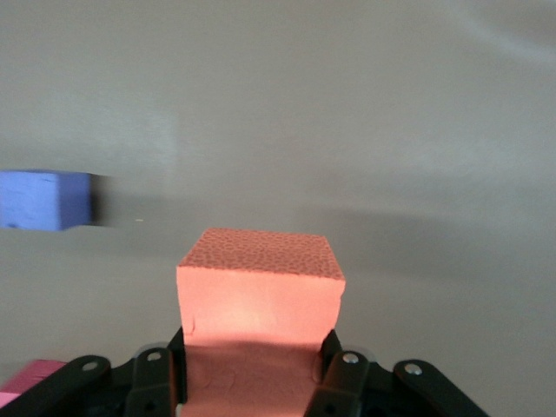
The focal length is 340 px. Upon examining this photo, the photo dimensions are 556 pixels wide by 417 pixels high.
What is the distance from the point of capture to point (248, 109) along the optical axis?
1.243 ft

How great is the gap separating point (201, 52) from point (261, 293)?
32.6 centimetres

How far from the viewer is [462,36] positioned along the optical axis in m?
0.368

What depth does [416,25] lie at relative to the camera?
366 mm

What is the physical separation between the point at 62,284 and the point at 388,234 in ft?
1.321

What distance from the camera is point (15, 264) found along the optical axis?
40.6 centimetres

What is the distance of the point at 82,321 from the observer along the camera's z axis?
417mm

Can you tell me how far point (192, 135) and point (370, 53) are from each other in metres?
0.219

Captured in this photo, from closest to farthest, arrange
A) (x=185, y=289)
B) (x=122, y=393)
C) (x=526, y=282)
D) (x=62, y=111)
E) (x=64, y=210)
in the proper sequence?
(x=122, y=393) < (x=185, y=289) < (x=64, y=210) < (x=62, y=111) < (x=526, y=282)

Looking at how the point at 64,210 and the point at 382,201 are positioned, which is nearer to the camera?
the point at 64,210

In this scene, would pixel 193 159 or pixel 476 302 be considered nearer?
pixel 193 159

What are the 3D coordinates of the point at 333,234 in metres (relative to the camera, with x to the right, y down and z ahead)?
(0.063, 0.027, 0.403)

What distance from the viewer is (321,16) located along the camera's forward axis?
0.364 m

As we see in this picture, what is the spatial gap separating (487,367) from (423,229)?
0.677ft

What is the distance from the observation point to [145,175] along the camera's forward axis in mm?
390

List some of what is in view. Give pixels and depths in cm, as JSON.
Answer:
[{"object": "purple-blue cube", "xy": [45, 199], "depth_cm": 33.5}, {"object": "orange block", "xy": [258, 291], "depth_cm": 13.0}, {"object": "pinkish-red cube", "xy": [23, 379], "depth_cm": 39.2}]

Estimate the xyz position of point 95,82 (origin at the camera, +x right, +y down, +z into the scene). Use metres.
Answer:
(-0.206, -0.145, 0.372)

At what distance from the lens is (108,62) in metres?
0.369
